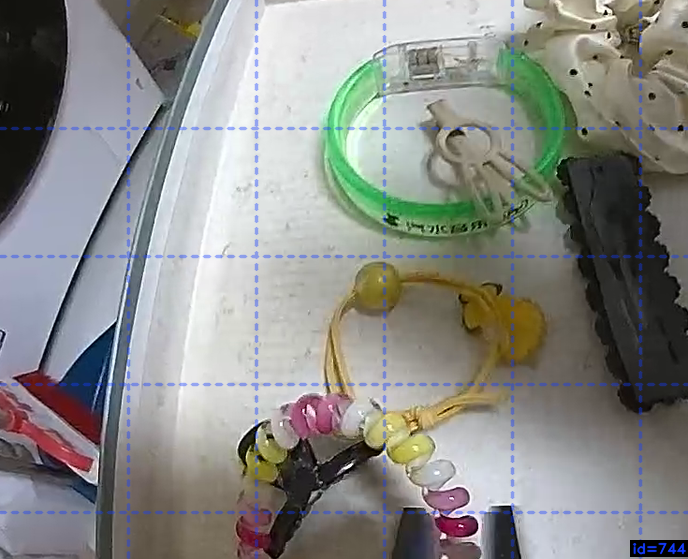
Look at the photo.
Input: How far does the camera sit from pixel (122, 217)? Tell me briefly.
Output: 38.2 inches, roughly.
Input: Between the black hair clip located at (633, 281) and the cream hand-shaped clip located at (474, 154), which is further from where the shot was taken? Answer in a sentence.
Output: The cream hand-shaped clip is more distant.
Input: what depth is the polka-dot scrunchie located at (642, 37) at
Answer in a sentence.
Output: It's about 6.5 inches away.
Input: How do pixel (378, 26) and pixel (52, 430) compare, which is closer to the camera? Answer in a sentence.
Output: Pixel (378, 26) is nearer.
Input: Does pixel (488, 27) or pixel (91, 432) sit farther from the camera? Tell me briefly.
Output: Pixel (91, 432), by depth.
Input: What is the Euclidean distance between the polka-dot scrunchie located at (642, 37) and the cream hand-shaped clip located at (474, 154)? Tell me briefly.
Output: approx 2.9 inches
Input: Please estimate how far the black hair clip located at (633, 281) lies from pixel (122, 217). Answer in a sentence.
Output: The distance is about 37.6 inches.
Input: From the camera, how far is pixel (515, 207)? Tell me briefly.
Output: 6.6 inches, roughly.
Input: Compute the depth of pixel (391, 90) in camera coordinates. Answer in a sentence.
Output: It's 7.9 inches away.
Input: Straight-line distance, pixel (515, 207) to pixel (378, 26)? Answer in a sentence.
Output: The distance is about 4.3 inches.
